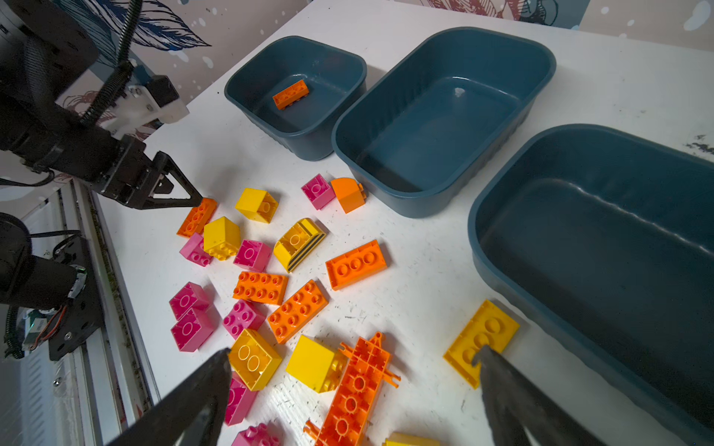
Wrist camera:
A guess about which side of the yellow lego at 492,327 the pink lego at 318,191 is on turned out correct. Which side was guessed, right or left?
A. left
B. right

A

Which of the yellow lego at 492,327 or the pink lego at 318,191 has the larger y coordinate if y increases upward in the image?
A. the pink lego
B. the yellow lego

A

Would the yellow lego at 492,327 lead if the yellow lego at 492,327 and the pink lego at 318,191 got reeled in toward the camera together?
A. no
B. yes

B

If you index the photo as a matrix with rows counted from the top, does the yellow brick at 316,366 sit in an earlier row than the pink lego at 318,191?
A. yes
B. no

B

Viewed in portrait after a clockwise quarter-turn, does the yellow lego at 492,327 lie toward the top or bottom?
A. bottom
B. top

A

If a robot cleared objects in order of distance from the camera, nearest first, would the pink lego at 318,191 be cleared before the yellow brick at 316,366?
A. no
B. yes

A

